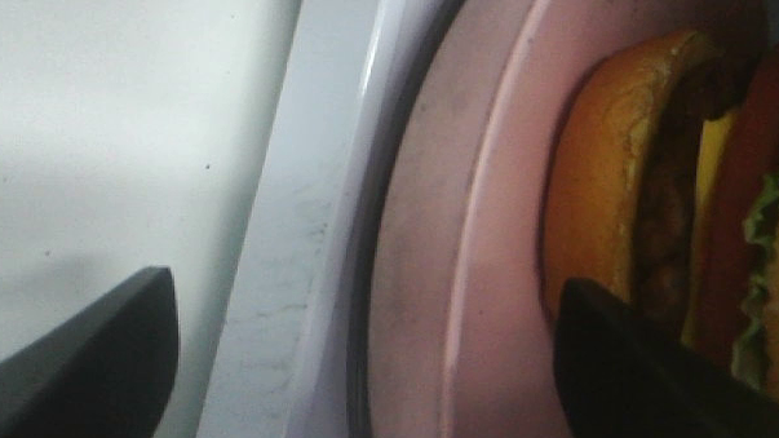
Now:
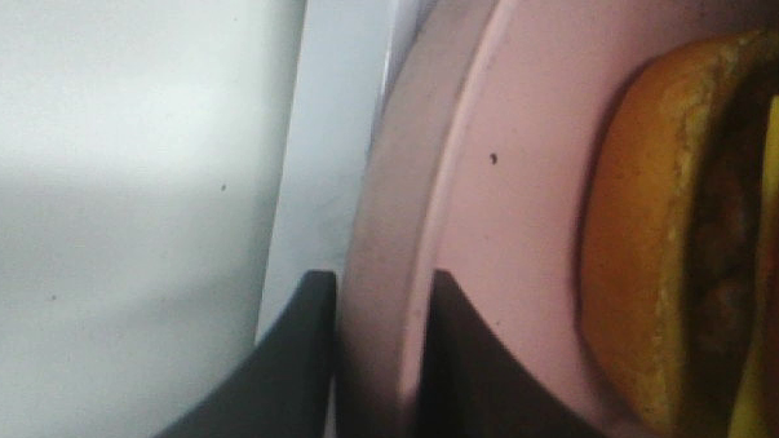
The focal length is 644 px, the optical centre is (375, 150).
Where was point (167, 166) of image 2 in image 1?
[159, 143]
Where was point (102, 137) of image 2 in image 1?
[104, 112]
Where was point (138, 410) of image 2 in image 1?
hidden
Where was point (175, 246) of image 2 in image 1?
[159, 216]
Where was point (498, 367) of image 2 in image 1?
on the gripper
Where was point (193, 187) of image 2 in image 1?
[180, 165]
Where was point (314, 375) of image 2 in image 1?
on the gripper
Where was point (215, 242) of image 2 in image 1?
[195, 216]
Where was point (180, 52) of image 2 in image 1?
[180, 41]
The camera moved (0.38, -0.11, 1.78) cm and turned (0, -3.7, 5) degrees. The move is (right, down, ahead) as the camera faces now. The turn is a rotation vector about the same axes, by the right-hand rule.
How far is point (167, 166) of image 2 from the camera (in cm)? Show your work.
Match in image 1: (159, 143)
Lens distortion: small
Without the rotation = (159, 143) rotated by (0, 3.7, -5) degrees = (205, 160)
Disparity in x = 205 - 167 = 38 px
Pixels from centre = 205 - 375 = -170 px
Depth = (focal length * move right - pixels from centre * move ahead) / disparity = (644 * 0.38 - (-170) * 1.78) / 38 = (244.72 - (-302.6)) / 38 = 547.32 / 38 = 14.4 cm
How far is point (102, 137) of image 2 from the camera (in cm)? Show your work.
Match in image 1: (104, 112)
Lens distortion: small
Without the rotation = (104, 112) rotated by (0, 3.7, -5) degrees = (149, 134)
Disparity in x = 149 - 102 = 47 px
Pixels from centre = 149 - 375 = -226 px
Depth = (focal length * move right - pixels from centre * move ahead) / disparity = (644 * 0.38 - (-226) * 1.78) / 47 = (244.72 - (-402.28)) / 47 = 647 / 47 = 13.8 cm
